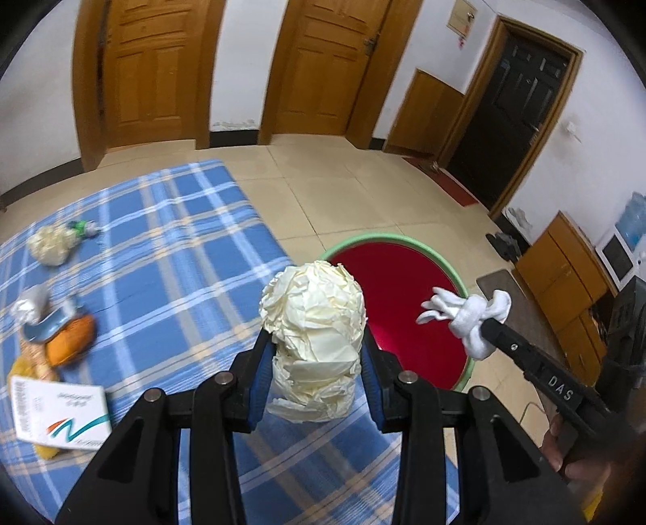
The straight-line distance between the surface at (370,93) and the surface at (295,251) is 1616 mm.
As for the surface at (379,188) and the surface at (268,385), the farther away is the surface at (379,188).
Along the camera's viewing axis, the surface at (370,93) is 1669 mm out.
The estimated distance from the surface at (379,188) to the surface at (268,385) is 1641 mm.
From the camera, the surface at (295,251) is more distant than the surface at (143,275) by 828 mm.
Between the surface at (236,146) and the surface at (447,277), the one lying at greater depth is the surface at (236,146).
